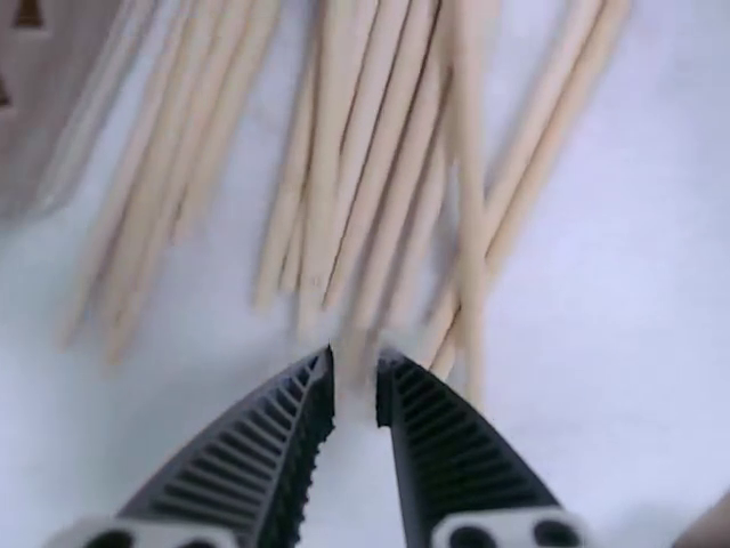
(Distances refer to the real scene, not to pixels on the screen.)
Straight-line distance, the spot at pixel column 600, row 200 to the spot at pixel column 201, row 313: 11 cm.
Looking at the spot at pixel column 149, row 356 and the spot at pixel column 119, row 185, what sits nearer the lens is the spot at pixel column 119, row 185.
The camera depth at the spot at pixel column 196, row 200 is 13 cm.
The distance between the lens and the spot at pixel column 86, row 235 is 13 cm.
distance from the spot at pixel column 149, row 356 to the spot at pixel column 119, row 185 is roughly 5 cm
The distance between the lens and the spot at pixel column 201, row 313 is 14 cm.
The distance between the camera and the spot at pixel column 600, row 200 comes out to 13 cm.
